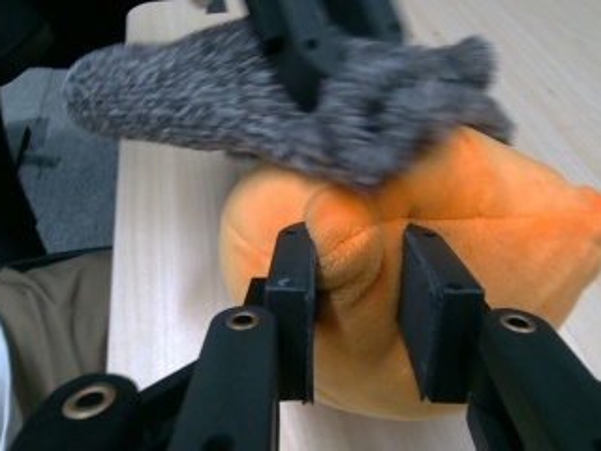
What is the depth value of the orange plush at (x=483, y=233)?
[a] 0.183 meters [b] 0.096 meters
[b]
Please report the distance between the lens and the surface at (x=64, y=279).
[a] 0.561 meters [b] 0.326 meters
[b]
What distance is the surface at (x=160, y=326) from the camera at?
[a] 0.335 meters [b] 0.848 meters [c] 0.210 meters [d] 0.533 meters
[c]
Estimate depth: the surface at (x=143, y=292).
[a] 0.412 meters [b] 0.764 meters [c] 0.222 meters
[c]
Give me the range from the camera to the surface at (x=25, y=132).
[a] 1.286 meters [b] 2.062 meters
[a]
Estimate the real-world distance between the surface at (x=160, y=326) and the orange plush at (x=483, y=233).
[a] 0.169 meters [b] 0.238 meters
[a]
